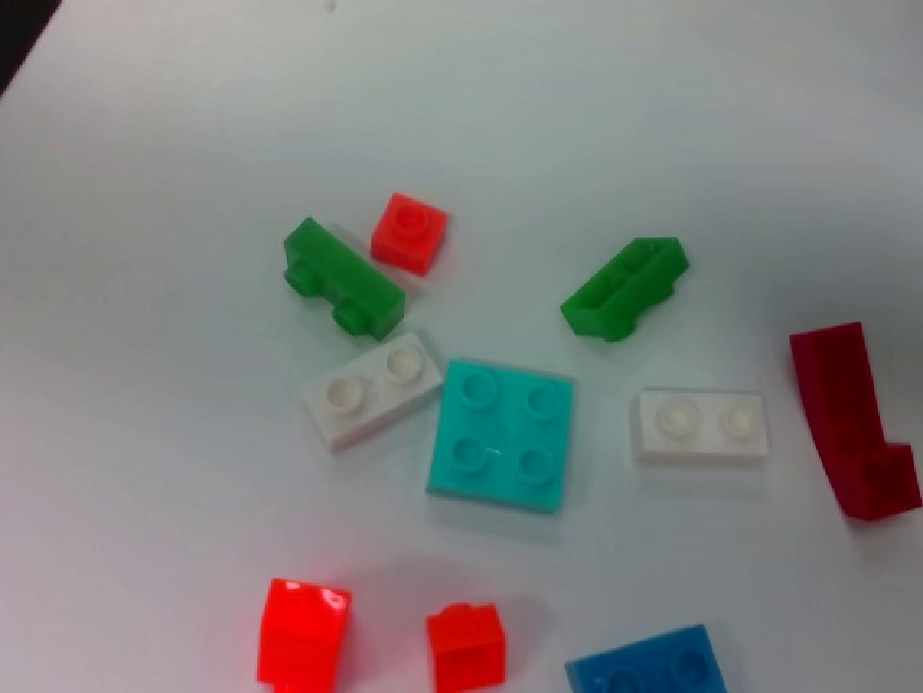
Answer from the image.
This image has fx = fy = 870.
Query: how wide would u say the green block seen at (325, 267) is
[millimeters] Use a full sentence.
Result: The green block seen at (325, 267) is approximately 14 millimeters in width.
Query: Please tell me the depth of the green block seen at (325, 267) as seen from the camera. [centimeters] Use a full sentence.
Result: From the lens, the green block seen at (325, 267) is about 21.5 centimeters away.
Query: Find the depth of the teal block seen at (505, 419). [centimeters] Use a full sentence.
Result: The teal block seen at (505, 419) is at a depth of 21.1 centimeters.
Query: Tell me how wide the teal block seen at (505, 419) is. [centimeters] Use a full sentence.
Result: From the image, the width of the teal block seen at (505, 419) is estimated at 3.1 centimeters.
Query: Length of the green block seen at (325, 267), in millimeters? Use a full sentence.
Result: The actual length of the green block seen at (325, 267) is close to 35 millimeters.
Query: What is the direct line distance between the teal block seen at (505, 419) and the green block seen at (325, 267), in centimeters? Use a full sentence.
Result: Measured point to point, the teal block seen at (505, 419) and the green block seen at (325, 267) are 5.8 centimeters apart.
